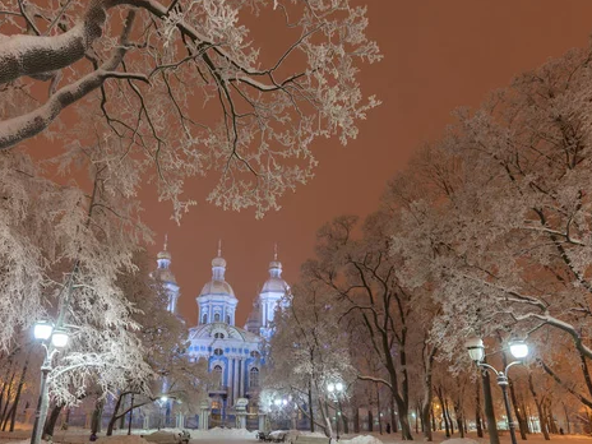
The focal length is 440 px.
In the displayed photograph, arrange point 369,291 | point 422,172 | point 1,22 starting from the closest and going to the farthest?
point 1,22
point 422,172
point 369,291

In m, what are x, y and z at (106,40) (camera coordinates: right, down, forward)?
(-3.44, -3.30, 7.99)

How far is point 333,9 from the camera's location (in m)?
6.61

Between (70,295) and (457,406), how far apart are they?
100 ft

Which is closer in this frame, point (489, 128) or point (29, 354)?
point (489, 128)

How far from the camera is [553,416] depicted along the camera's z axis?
46.9 meters

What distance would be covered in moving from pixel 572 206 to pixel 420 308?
1262cm

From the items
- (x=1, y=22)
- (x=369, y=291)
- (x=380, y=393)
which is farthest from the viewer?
(x=380, y=393)

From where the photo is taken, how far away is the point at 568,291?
12169mm

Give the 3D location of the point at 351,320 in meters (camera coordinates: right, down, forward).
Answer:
(3.70, 6.61, 29.20)

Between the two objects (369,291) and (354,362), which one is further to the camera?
(354,362)

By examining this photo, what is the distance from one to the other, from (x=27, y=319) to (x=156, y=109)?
7143 mm

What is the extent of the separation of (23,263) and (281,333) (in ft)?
101

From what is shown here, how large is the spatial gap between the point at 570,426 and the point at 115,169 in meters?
68.4

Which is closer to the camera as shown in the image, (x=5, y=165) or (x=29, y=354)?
(x=5, y=165)

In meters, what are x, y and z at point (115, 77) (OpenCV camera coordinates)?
(-2.46, -1.97, 5.98)

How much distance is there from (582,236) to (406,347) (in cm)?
2063

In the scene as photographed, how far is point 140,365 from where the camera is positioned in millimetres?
14817

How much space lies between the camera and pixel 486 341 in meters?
25.2

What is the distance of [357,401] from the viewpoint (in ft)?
151

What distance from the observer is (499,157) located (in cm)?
1368

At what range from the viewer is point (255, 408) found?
6518 cm

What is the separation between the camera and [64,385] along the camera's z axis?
14.0 metres
